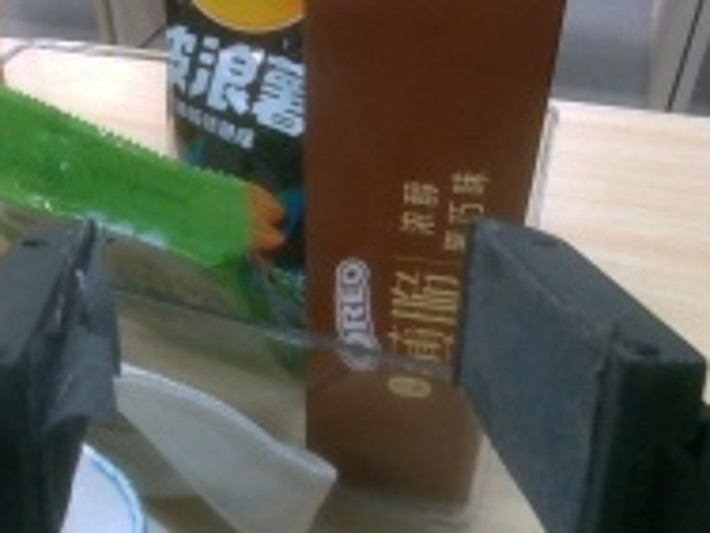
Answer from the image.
1. Depth-wise, pixel (432,429) or pixel (413,171): which comes first?
pixel (413,171)
2. Depth-wise, pixel (398,308) or pixel (485,73): which comes first?
pixel (485,73)
3. Depth-wise, pixel (239,73) or pixel (341,319): which comes first?
pixel (341,319)
4. In three-dimensional space, how far apart are pixel (341,319) and pixel (659,58) in cm? Just the number.
165.8
5. Camera distance of pixel (659,58) in cm? Just the number.
172.0
6. Between pixel (239,73) and pixel (413,171), what's the distance in cm? Just the number.
9.6
